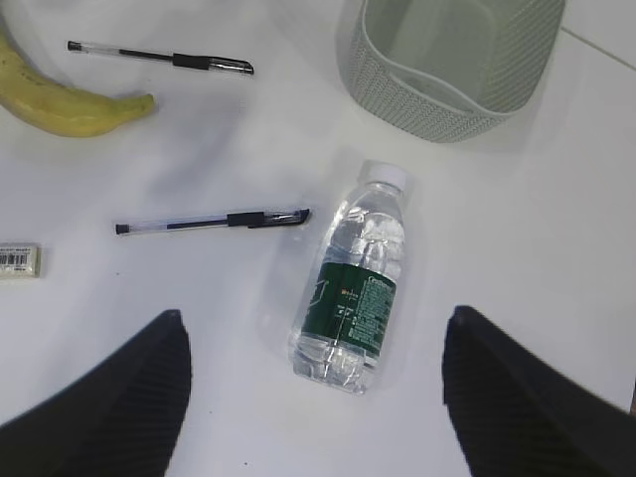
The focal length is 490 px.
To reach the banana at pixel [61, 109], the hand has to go left.
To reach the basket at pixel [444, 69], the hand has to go right.
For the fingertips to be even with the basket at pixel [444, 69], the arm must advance 40 centimetres.
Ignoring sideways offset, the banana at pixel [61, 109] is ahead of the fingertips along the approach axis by 27 centimetres.
